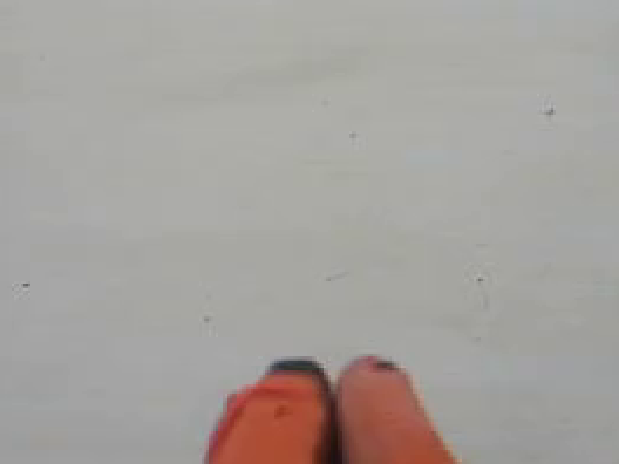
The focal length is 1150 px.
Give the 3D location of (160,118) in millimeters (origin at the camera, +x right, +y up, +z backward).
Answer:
(-60, 46, -464)

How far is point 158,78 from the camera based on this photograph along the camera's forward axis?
48.8 cm

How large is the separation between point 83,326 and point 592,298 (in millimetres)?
165

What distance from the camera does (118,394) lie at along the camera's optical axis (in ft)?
1.146

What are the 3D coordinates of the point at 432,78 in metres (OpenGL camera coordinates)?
(0.053, 0.066, -0.488)

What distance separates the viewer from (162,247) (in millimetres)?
402

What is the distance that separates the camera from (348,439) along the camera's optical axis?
0.331 feet

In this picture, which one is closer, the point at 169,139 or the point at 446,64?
the point at 169,139

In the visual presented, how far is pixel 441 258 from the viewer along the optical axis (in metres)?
0.397

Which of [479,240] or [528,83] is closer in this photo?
[479,240]

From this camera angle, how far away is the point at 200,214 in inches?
16.38

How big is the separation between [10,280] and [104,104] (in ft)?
0.356

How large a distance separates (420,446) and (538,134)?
0.371 metres

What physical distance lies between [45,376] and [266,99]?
6.56 inches

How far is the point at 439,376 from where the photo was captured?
1.166 feet

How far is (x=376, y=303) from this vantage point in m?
0.380

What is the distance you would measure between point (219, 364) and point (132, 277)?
5.0 centimetres

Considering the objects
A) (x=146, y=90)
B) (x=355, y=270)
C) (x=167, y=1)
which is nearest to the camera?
(x=355, y=270)

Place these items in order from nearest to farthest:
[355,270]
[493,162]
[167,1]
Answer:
[355,270]
[493,162]
[167,1]

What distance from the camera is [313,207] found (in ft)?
1.373

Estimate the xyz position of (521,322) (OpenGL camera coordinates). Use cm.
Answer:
(6.8, -2.9, -37.3)

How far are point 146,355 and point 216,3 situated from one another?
231 millimetres
